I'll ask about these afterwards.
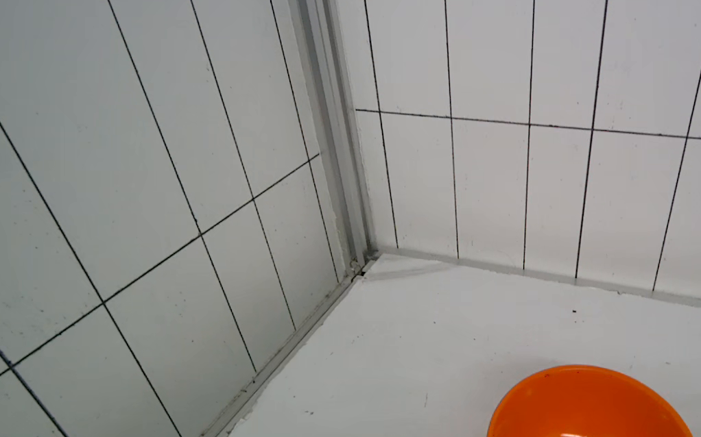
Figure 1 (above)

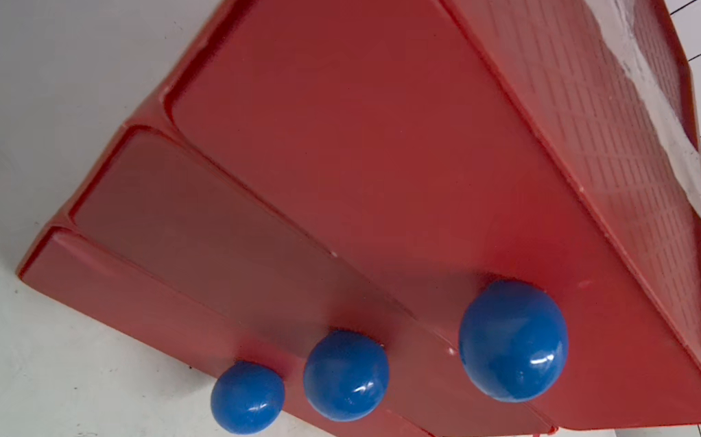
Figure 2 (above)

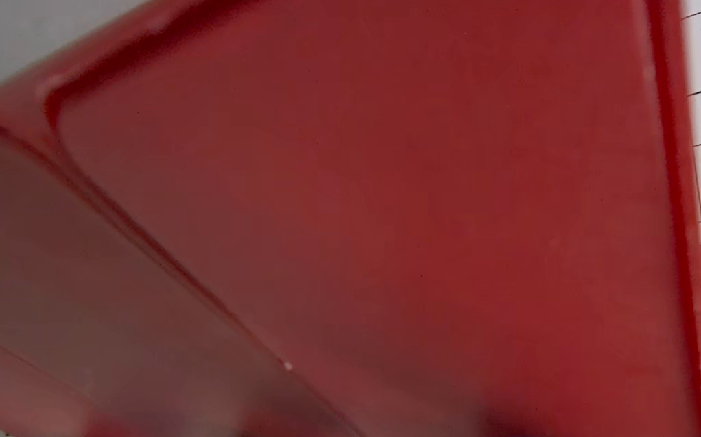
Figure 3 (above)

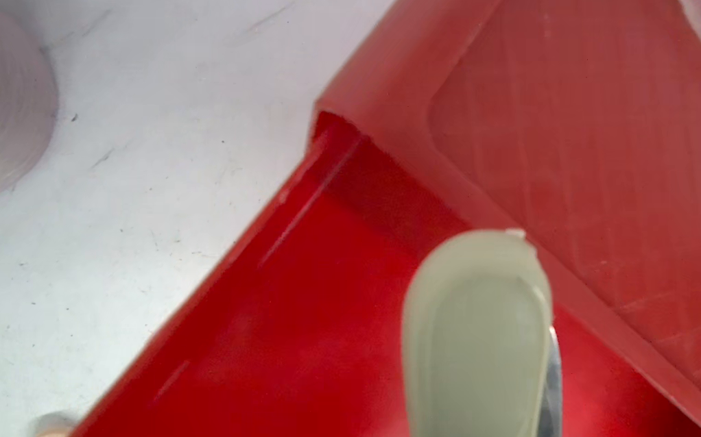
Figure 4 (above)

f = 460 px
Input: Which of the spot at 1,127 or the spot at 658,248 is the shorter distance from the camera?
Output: the spot at 658,248
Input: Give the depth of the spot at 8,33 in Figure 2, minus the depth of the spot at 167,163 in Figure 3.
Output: 0.192 metres
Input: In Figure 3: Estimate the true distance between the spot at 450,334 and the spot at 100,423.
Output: approx. 0.124 metres
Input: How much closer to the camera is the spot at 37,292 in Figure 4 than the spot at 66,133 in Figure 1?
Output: 0.045 metres
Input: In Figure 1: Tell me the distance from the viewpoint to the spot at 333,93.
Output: approx. 0.474 metres
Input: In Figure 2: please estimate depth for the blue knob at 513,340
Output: approx. 0.109 metres
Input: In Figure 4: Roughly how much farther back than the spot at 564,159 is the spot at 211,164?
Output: approx. 0.206 metres
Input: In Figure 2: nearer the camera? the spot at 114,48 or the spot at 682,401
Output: the spot at 682,401
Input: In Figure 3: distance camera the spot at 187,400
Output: approx. 0.119 metres
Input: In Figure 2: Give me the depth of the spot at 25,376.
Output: approx. 0.218 metres
